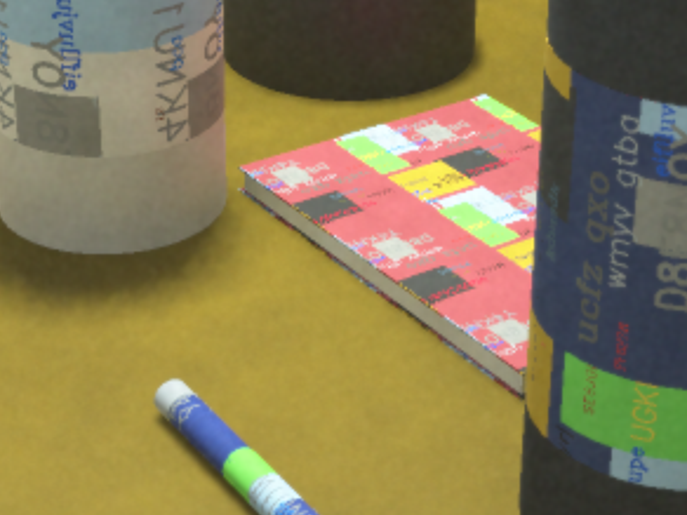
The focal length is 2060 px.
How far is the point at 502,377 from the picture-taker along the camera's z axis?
68.4cm

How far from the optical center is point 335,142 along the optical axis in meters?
0.816

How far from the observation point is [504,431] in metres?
0.660

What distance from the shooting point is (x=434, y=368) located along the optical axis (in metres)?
0.693
